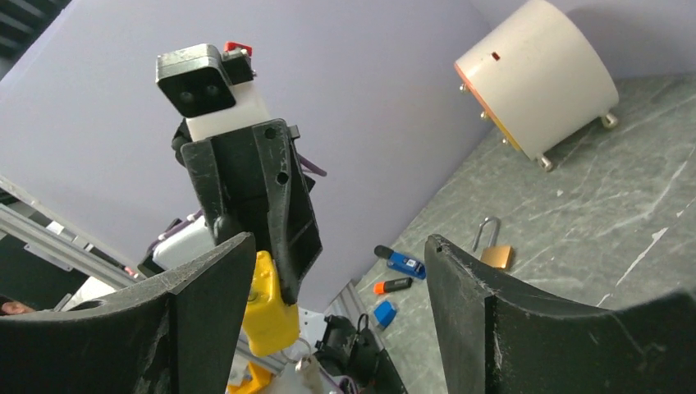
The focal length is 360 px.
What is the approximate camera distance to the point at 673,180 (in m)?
0.49

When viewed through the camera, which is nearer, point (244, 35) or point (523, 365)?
point (523, 365)

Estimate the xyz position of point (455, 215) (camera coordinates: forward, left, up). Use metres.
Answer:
(0.813, -0.232, -0.046)

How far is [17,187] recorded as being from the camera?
76.7cm

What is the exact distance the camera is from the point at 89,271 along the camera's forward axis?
76.6cm

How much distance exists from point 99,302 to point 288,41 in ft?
2.62

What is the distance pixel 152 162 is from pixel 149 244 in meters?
0.20

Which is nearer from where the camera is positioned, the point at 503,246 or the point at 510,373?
the point at 510,373

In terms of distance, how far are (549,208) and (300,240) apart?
1.744 ft

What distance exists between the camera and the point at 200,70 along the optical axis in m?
0.23

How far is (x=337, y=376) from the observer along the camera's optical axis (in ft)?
2.22

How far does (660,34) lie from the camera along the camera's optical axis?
1.862ft

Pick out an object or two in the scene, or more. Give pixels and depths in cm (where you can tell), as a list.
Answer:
- key ring (304, 364)
- brass padlock (495, 254): 63.1 cm

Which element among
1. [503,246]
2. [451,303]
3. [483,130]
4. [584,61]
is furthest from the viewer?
[483,130]

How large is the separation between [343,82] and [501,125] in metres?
0.38

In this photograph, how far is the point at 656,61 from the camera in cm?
61.1

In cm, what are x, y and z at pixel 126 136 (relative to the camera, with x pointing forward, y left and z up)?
(78.6, 50.6, 13.1)

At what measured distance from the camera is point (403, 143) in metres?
0.90
